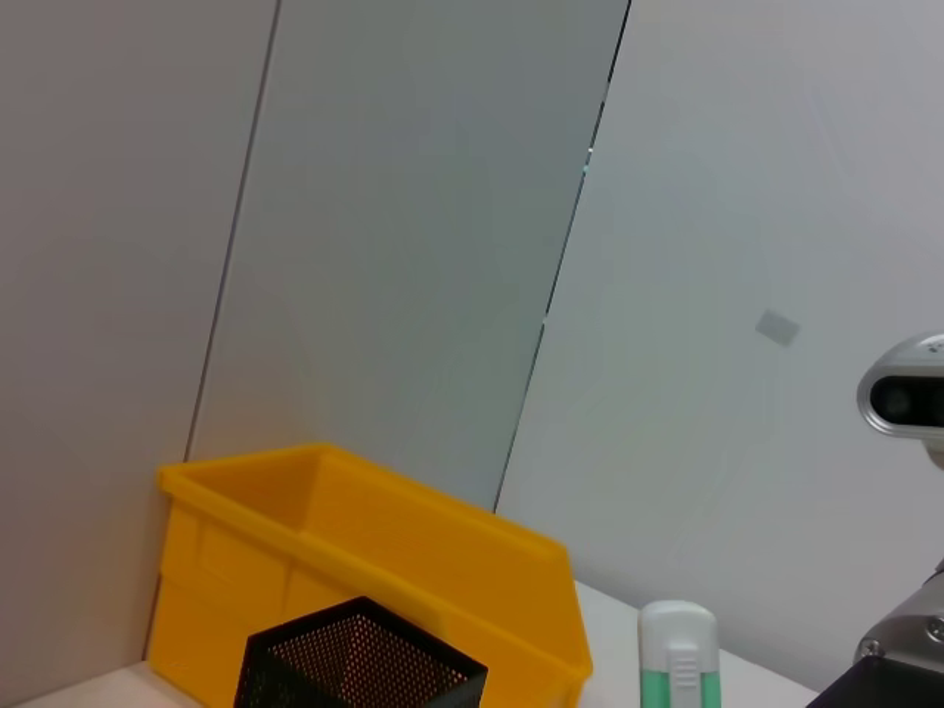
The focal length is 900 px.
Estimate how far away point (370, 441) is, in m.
0.65
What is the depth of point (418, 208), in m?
0.62
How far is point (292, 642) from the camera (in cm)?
37.3
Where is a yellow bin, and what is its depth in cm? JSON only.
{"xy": [283, 534], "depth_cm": 43.9}
